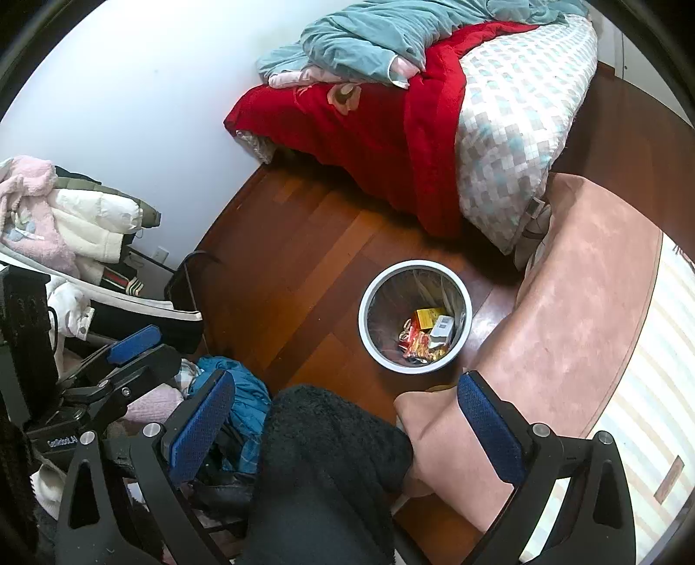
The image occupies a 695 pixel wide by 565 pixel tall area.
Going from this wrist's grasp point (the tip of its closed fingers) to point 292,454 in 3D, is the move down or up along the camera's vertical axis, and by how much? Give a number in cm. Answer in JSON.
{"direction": "down", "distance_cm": 14.7}

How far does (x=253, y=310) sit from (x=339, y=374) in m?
0.518

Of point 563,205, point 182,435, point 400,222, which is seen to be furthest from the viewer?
point 400,222

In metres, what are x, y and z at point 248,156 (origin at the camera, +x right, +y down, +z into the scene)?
(-0.616, -0.894, 1.467)

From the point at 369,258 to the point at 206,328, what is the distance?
903mm

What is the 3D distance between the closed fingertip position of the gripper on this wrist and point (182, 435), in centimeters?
8.4

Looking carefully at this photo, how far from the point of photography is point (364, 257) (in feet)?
3.321

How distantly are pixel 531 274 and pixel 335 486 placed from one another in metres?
0.434

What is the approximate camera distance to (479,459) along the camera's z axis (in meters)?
0.221

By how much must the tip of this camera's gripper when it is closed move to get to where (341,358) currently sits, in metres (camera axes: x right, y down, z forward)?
(-0.011, 0.181, 0.780)

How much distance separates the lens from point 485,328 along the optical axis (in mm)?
713

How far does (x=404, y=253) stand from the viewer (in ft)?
3.079

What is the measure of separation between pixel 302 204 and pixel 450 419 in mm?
1224

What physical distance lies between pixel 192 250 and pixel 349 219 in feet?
3.773

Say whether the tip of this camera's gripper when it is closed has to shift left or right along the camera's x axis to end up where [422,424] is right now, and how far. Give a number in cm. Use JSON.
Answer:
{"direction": "right", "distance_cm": 9.2}

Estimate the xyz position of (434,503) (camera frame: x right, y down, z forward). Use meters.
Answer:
(0.259, 0.598, 0.562)

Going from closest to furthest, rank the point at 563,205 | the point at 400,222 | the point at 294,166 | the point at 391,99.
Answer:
the point at 563,205
the point at 391,99
the point at 400,222
the point at 294,166

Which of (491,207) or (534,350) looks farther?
(491,207)

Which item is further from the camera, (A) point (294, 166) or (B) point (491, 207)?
(A) point (294, 166)

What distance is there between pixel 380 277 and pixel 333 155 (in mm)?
621

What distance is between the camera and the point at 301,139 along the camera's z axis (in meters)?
0.976

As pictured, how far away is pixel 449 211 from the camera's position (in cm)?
65.9

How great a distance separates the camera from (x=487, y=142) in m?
0.394

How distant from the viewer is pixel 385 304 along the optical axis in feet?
2.127

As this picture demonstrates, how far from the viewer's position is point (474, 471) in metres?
0.218

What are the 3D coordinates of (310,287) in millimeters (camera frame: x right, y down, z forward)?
(-135, -32, 1069)

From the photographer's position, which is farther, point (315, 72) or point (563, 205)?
point (315, 72)
